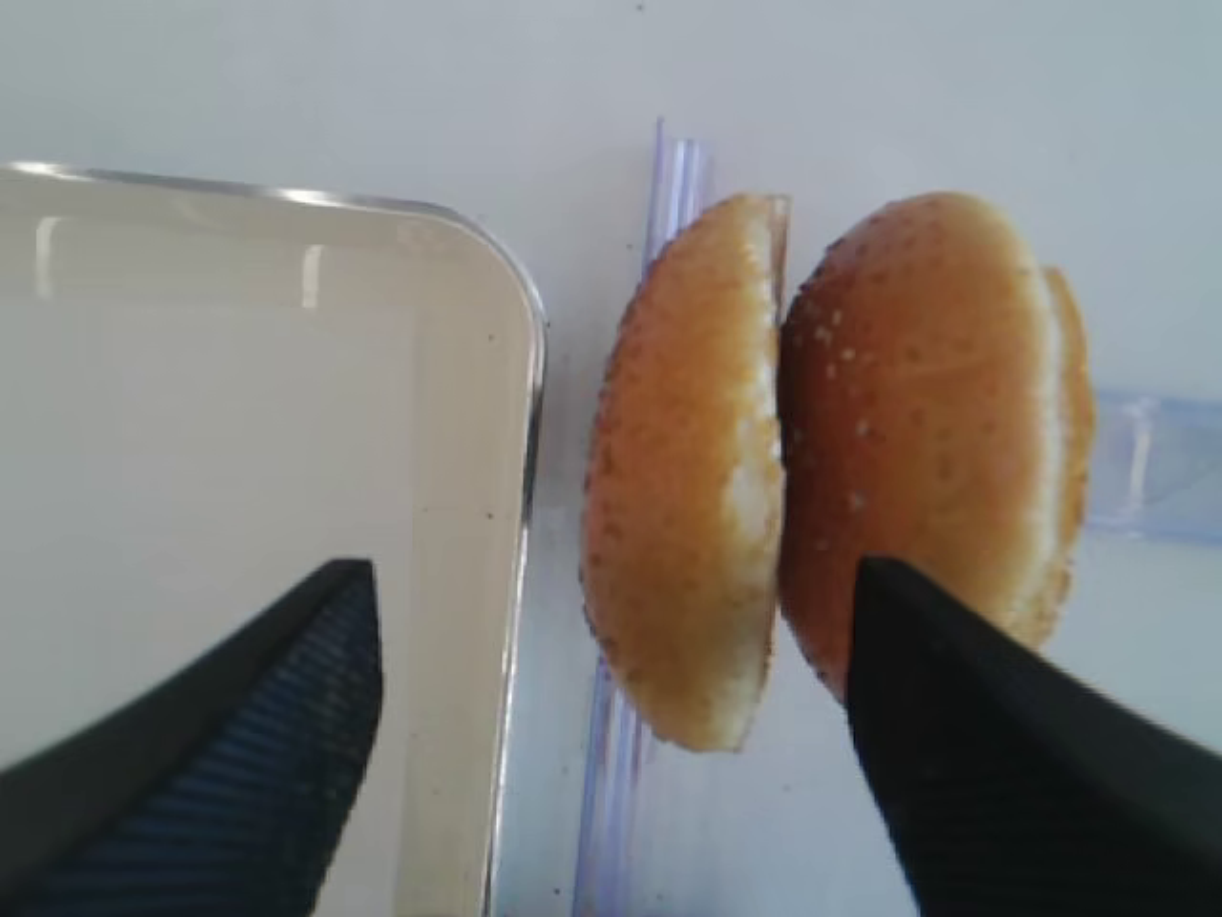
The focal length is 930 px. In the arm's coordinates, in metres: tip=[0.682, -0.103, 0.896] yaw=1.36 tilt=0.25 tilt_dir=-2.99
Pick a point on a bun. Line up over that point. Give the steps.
Bun: at (684, 478)
Going straight down, the gripper lands at: (619, 593)
Gap right in the picture ~ 0.009 m
Gap up in the picture ~ 0.017 m
Picture right, in the arm's axes = (cos(yaw), sin(yaw)) = (cos(1.36), sin(1.36)) = (0.209, 0.978)
Picture up, in the arm's axes = (-sin(yaw), cos(yaw)) = (-0.978, 0.209)
Move = gap right * picture right + gap up * picture up = 0.009 * (0.209, 0.978) + 0.017 * (-0.978, 0.209) = (-0.015, 0.012) m
Target = tip + move = (0.682, -0.103) + (-0.015, 0.012) = (0.667, -0.091) m
Distance to move = sqrt((-0.015)**2 + 0.012**2) = 0.019 m
Already lined up (within 0.02 m)? 0.019 < 0.02, so yes
